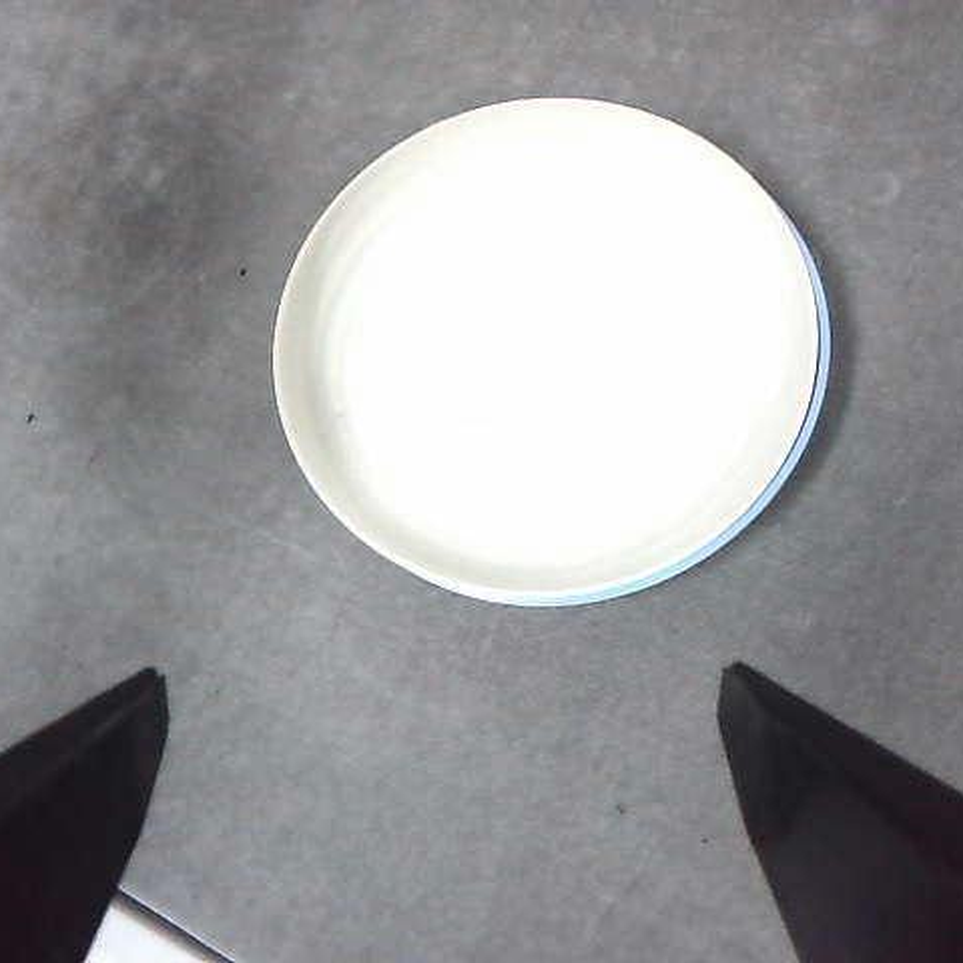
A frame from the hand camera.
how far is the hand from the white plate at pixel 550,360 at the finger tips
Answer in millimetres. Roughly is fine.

260 mm

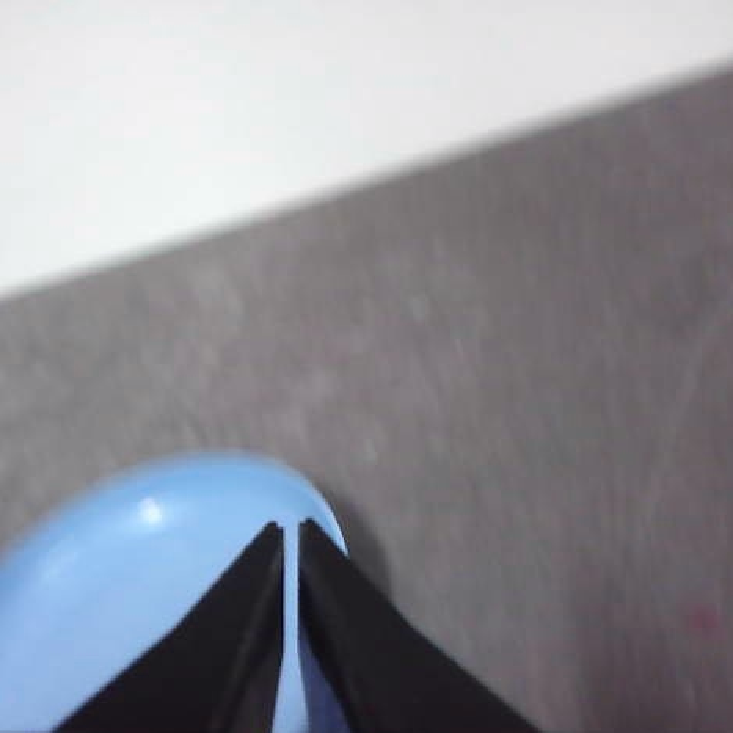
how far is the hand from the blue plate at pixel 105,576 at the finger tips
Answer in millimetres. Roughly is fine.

235 mm

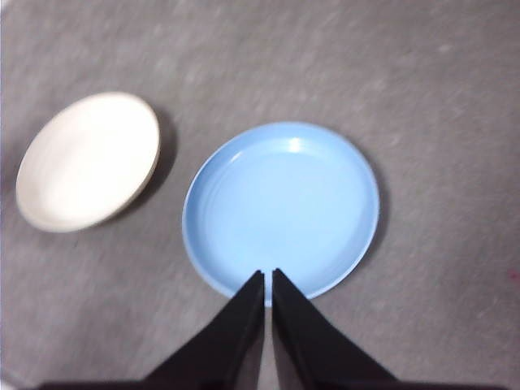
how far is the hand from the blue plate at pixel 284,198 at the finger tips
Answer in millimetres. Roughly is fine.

269 mm

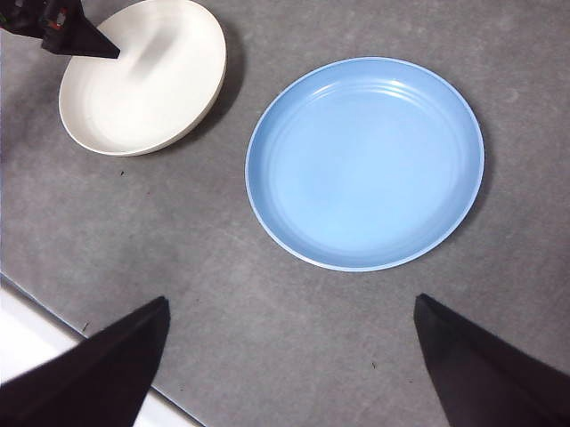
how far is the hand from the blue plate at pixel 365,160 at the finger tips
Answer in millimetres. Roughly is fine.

259 mm

